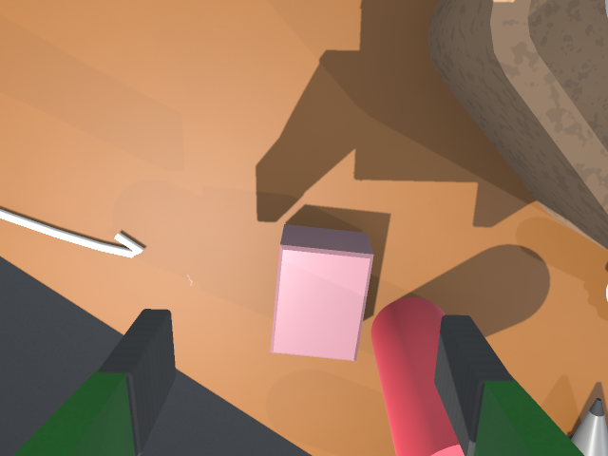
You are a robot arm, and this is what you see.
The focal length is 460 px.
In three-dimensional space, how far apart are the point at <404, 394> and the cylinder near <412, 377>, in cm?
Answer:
0.6 cm
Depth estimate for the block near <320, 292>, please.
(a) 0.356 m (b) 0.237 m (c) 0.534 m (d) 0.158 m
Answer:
(d)
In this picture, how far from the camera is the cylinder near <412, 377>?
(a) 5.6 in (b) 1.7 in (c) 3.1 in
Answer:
(a)
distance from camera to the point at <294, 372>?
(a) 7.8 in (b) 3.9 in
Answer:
(a)
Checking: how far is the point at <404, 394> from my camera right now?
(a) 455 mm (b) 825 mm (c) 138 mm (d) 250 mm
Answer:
(c)
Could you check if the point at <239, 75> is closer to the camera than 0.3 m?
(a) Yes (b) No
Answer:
(a)
